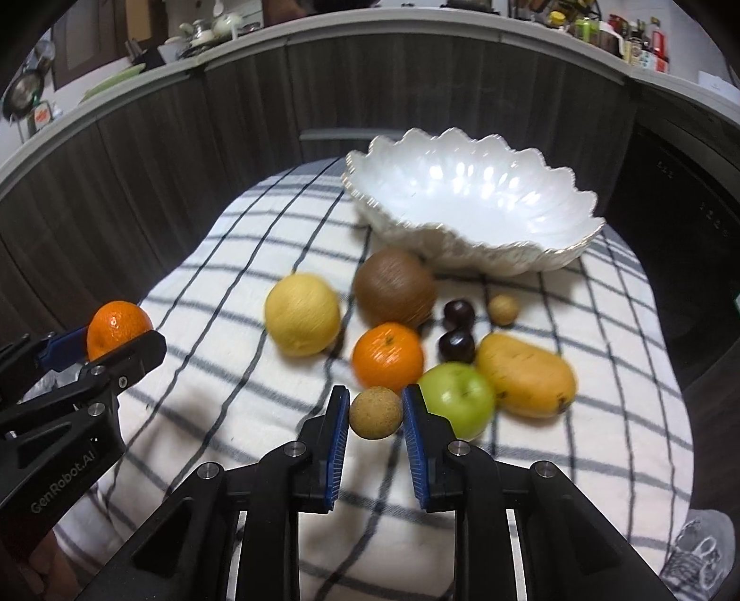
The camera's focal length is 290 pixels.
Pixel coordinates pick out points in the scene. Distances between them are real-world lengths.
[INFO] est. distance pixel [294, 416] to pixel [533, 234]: 31.0 centimeters
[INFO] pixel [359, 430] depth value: 10.7 centimeters
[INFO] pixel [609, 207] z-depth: 61.1 centimeters
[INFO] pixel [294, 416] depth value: 17.7 centimeters
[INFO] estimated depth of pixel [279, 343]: 18.8 centimeters
